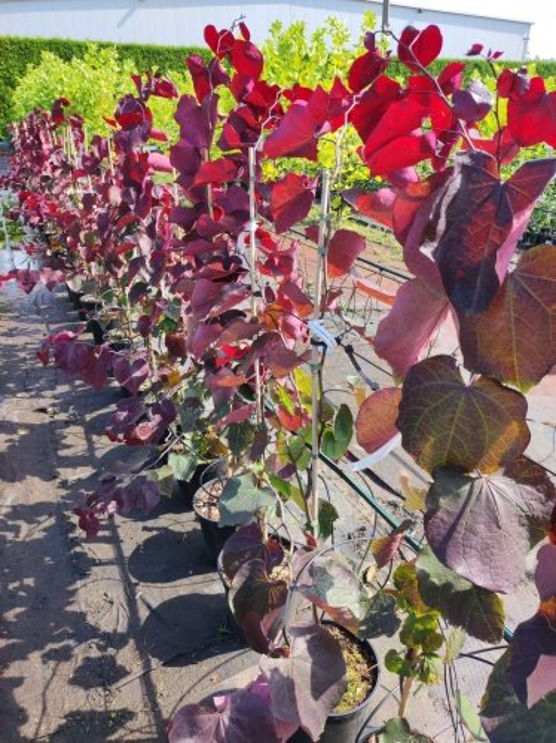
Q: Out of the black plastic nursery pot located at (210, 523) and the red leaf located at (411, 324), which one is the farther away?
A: black plastic nursery pot
